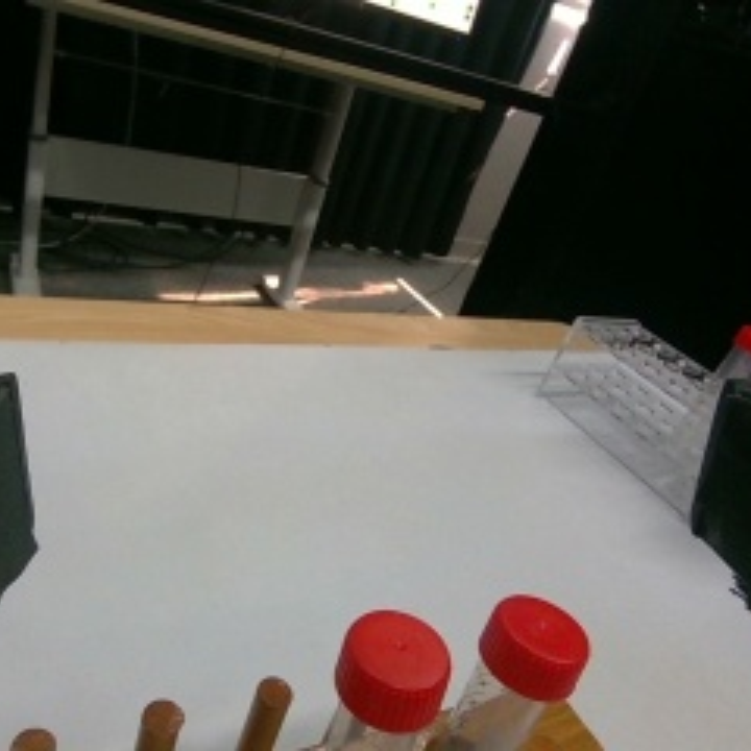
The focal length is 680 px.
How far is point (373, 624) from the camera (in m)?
0.133
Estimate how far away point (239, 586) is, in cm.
30.3
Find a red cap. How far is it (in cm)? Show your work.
Position in the image: (392, 671)
Edges: (342, 657), (444, 686)
Apparent size = sqrt((444 - 342)^2 + (686 - 657)^2) = 106 px
Real size: about 1.9 cm
Distance = focal length * real size / apparent size = 680 * 1.9 / 106 = 12.2 cm
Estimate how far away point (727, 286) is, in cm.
119.2
